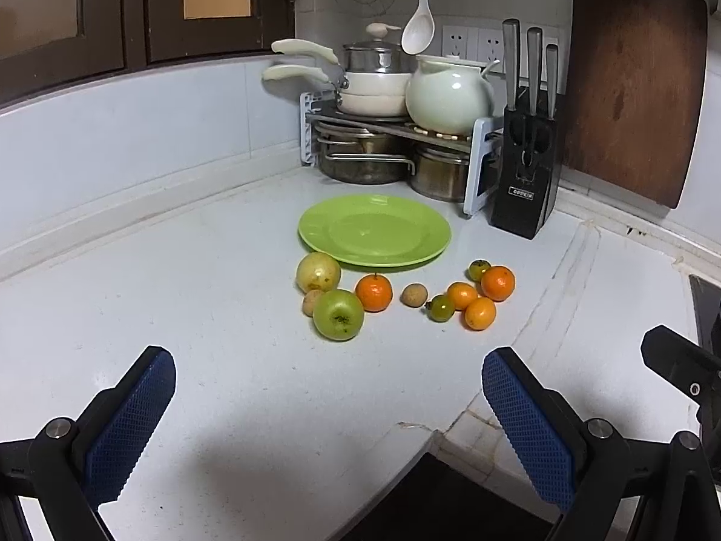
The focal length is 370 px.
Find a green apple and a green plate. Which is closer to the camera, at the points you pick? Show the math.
Green apple: at (338, 314), depth ~ 34.4 cm
Green plate: at (361, 229), depth ~ 55.8 cm
Depths: 34.4 < 55.8
Answer: green apple
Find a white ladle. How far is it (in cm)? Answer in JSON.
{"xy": [418, 33], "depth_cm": 61.4}
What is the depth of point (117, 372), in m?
0.311
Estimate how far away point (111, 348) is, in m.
0.338
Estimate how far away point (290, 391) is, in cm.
30.6
